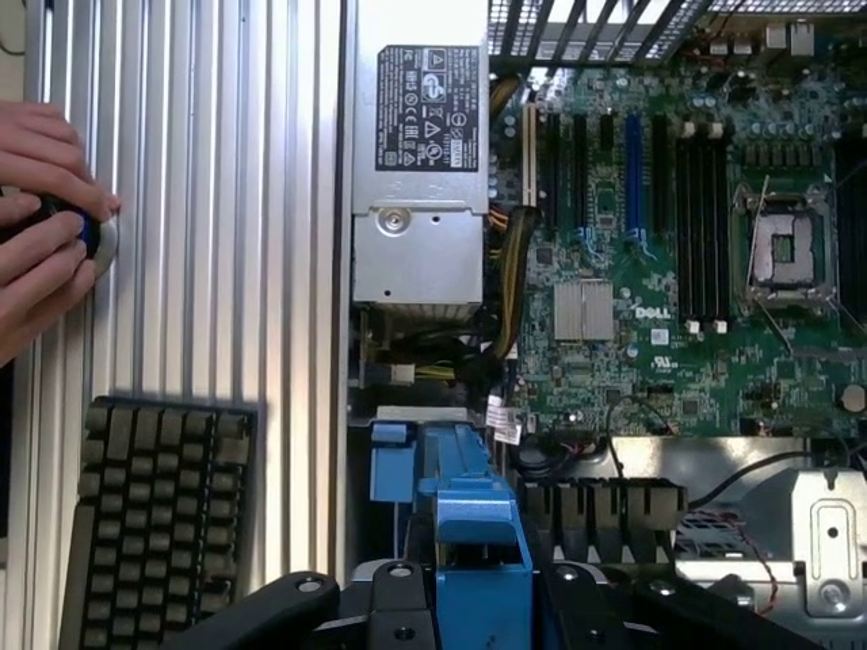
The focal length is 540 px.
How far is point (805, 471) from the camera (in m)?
0.319
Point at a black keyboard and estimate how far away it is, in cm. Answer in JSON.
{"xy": [155, 554], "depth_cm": 38.8}
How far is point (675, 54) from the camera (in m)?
0.414
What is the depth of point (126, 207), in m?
0.436
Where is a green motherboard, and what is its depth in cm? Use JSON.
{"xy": [756, 355], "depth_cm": 40.4}
